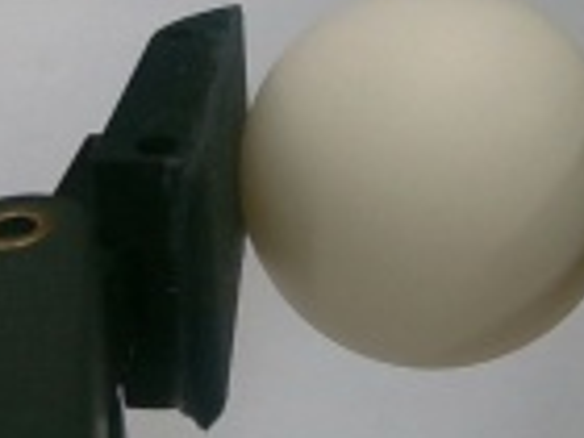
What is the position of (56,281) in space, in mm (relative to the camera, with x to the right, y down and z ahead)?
(-18, 5, 72)

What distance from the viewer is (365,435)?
0.243 metres

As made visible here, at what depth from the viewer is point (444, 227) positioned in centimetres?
9.5

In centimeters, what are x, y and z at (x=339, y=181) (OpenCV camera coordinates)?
(0.5, -0.4, 9.9)

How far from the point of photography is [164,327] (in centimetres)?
8.6

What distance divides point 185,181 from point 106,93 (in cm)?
23.8

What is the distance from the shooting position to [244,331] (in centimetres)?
26.0

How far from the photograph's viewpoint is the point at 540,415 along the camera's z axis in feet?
0.808

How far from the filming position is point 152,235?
0.272 feet

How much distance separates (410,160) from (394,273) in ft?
0.040

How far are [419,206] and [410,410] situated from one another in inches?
6.35

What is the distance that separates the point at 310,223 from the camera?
10.0cm

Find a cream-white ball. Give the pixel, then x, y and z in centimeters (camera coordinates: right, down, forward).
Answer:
(435, 173), at (1.6, -0.5, 9.6)

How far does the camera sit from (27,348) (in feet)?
0.216
